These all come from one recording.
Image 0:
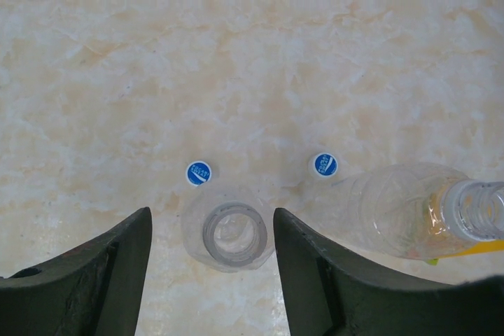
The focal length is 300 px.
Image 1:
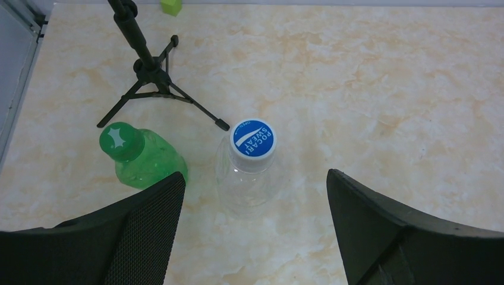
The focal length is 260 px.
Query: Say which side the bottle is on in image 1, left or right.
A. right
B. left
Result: B.
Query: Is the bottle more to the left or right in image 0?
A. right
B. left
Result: A.
